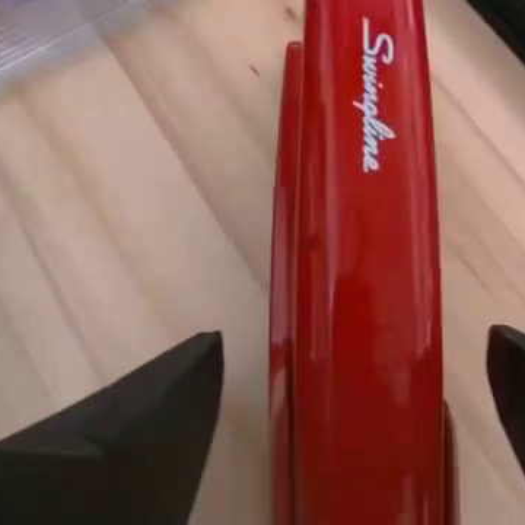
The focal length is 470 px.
Depth reading at the red stapler @ (360, 250)?
9.0 cm

